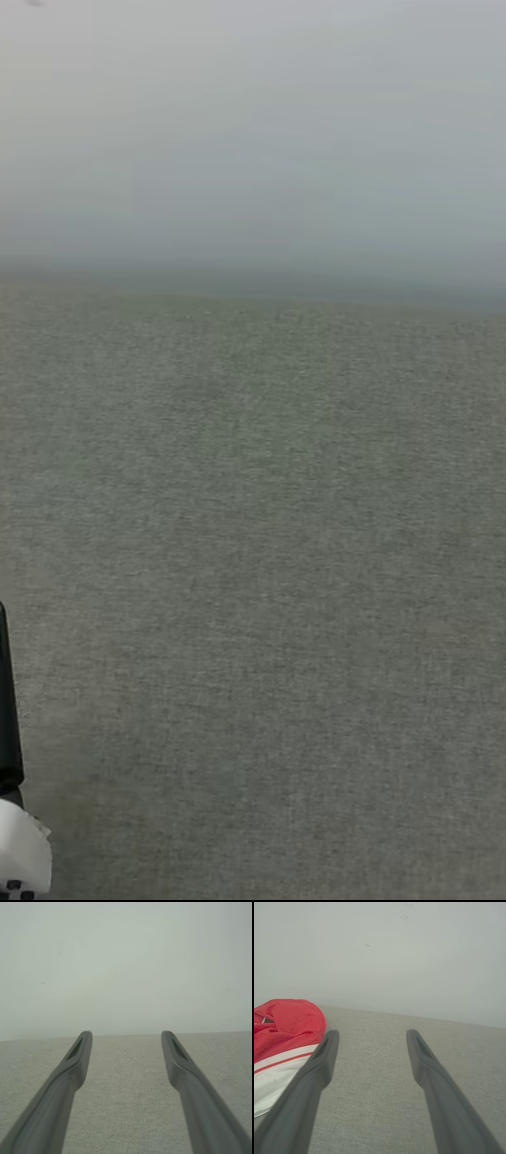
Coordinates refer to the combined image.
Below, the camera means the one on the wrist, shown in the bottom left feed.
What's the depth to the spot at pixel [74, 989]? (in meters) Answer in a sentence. Measured from the camera, the spot at pixel [74, 989] is 0.65 meters away.
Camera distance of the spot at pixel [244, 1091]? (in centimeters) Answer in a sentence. Along the camera's viewing axis, the spot at pixel [244, 1091] is 26 centimeters out.
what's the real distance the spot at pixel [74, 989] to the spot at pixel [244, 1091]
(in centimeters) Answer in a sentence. A string stretched from the spot at pixel [74, 989] to the spot at pixel [244, 1091] would measure 59 centimeters.
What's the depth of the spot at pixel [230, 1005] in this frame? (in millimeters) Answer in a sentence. The estimated depth of the spot at pixel [230, 1005] from the camera is 559 millimeters.
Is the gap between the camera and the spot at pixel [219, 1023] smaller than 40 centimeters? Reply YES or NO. NO
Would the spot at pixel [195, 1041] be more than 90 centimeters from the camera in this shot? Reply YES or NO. NO
